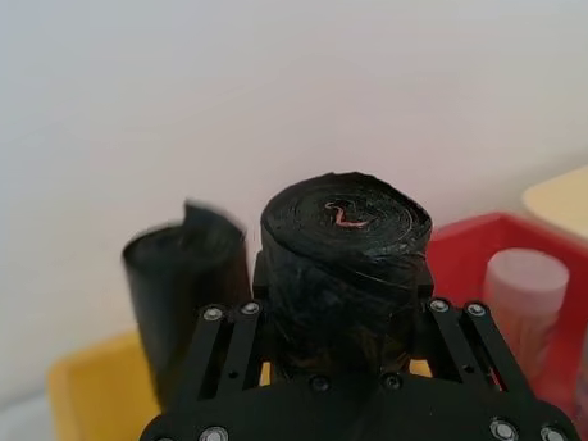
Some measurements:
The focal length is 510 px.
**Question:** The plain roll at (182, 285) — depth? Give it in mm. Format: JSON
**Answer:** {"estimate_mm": 188}

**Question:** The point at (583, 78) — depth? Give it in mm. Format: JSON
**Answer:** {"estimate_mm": 529}

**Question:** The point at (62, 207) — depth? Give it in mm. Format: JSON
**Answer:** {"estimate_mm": 334}

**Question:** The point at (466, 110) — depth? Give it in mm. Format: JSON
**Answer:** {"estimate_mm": 463}

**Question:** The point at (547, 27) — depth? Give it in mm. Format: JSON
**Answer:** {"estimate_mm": 474}

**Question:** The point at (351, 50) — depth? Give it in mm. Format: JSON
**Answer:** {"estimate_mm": 385}

